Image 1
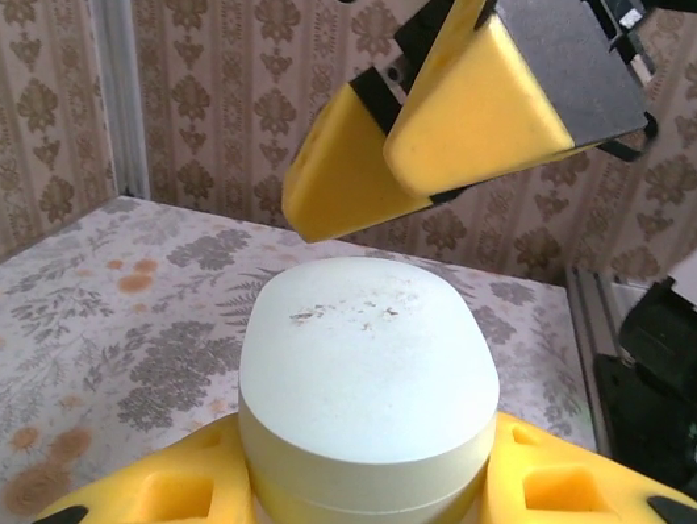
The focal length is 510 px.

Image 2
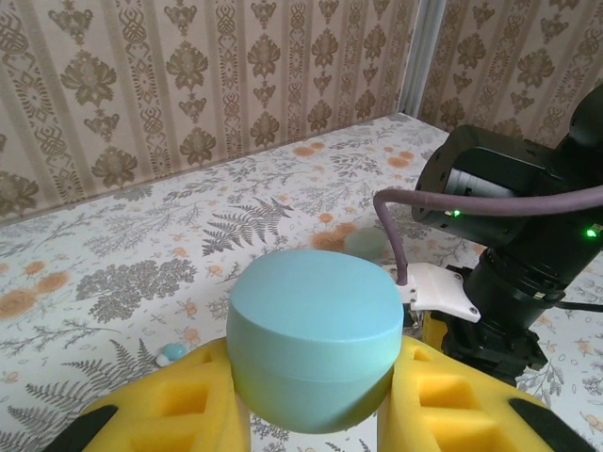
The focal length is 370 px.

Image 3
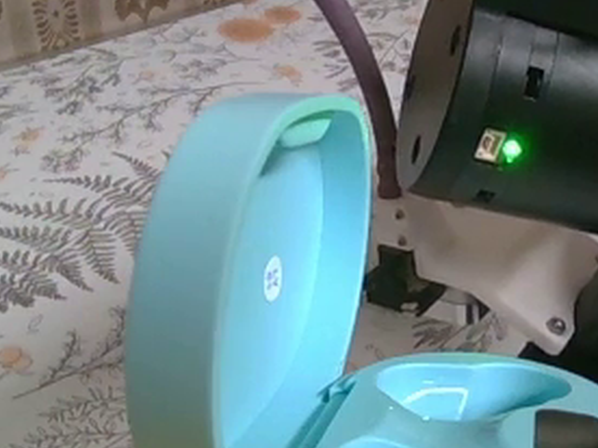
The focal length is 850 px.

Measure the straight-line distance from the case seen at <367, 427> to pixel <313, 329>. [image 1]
2.0cm.

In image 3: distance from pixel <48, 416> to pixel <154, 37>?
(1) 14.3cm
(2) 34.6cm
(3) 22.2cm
(2)

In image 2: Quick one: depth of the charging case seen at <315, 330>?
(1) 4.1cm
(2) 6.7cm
(2)

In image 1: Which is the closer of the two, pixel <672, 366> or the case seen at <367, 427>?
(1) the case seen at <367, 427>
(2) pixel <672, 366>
(1)

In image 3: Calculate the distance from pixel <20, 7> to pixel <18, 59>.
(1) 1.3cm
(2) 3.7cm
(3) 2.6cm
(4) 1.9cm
(2)

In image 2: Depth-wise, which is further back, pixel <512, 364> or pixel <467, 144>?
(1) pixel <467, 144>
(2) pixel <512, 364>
(2)

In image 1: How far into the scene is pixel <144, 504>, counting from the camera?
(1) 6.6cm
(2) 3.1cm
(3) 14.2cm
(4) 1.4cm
(1)

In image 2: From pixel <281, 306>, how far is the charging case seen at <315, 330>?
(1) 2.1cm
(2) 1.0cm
(2)

